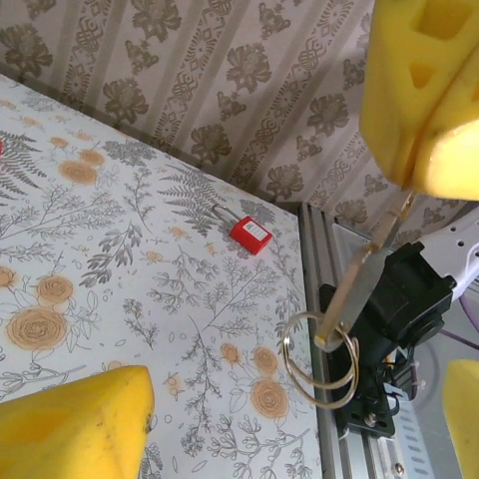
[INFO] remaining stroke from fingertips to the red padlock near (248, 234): 0.390 meters
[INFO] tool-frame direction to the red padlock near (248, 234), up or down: down
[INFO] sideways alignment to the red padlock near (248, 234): left by 0.058 meters
